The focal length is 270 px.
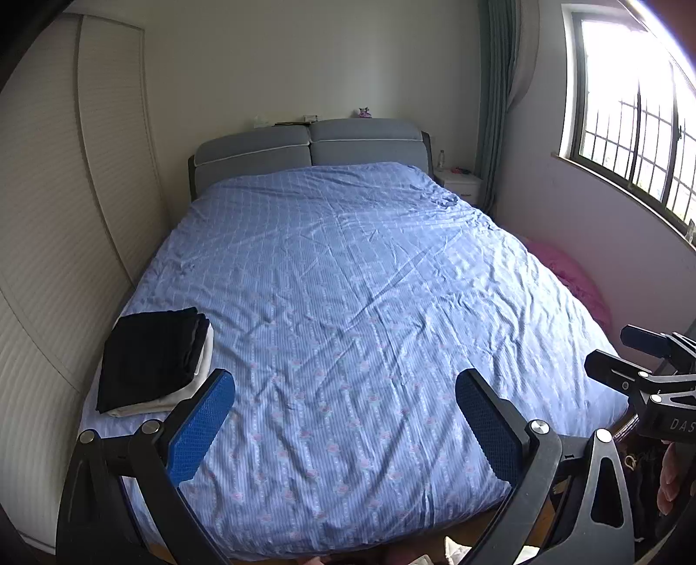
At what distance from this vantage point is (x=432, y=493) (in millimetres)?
388

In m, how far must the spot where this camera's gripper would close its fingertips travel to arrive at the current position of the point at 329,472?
0.414

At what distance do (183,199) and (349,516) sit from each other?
2470mm

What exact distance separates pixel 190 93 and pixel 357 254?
201.8 cm

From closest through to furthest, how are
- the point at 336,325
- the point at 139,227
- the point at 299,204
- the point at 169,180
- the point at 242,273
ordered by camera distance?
the point at 336,325
the point at 242,273
the point at 299,204
the point at 139,227
the point at 169,180

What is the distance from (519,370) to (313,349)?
0.520 meters

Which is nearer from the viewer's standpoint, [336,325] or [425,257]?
[336,325]

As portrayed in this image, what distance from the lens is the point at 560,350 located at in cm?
57.3

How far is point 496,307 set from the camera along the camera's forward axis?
715 millimetres

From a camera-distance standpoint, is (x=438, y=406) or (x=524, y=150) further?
(x=524, y=150)

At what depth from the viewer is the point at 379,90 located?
66.82 inches

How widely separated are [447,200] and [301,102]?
54.39 inches

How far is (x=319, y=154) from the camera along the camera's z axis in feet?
5.559

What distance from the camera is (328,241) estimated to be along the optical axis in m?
1.008

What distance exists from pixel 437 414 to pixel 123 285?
1843 millimetres

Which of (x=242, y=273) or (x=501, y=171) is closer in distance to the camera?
(x=242, y=273)

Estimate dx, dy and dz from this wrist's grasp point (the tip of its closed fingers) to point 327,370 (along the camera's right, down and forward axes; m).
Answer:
(-0.040, 0.130, 0.444)

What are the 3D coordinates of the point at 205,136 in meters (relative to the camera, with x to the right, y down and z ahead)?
(-1.138, -1.302, 1.667)

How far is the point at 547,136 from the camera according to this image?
1.251m

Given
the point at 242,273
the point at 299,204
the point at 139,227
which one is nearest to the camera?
the point at 242,273

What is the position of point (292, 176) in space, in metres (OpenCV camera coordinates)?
(-0.336, -0.756, 1.541)

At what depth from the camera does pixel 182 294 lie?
2.622 feet

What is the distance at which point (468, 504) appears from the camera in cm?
37.9

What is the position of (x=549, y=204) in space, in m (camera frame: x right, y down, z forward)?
(1.482, -0.668, 1.441)

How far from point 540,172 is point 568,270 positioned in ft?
2.538

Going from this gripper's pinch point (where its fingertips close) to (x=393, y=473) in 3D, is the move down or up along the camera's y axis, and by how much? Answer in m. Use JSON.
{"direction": "down", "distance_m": 0.295}

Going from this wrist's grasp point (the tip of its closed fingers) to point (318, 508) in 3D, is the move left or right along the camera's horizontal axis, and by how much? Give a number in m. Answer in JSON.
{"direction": "left", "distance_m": 0.051}
